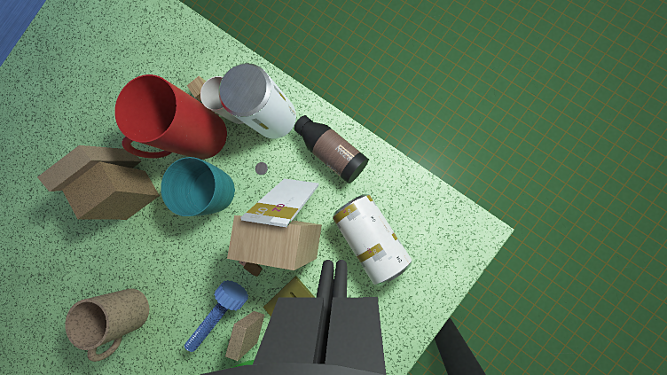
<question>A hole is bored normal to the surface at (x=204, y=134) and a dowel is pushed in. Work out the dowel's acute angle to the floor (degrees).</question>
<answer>2 degrees</answer>
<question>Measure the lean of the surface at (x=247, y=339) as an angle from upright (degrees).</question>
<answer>0 degrees</answer>
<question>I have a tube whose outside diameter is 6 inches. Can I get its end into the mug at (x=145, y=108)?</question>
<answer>nope</answer>
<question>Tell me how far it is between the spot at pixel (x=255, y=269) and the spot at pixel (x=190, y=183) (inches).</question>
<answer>7 inches</answer>
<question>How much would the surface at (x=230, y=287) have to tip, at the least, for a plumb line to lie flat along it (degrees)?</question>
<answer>0 degrees</answer>
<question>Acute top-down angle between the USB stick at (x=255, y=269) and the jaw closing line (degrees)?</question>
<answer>33 degrees</answer>
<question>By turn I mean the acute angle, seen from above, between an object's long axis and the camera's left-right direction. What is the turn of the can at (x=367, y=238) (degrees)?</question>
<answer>58 degrees</answer>
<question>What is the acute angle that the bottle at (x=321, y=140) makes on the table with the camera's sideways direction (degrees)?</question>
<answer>41 degrees</answer>
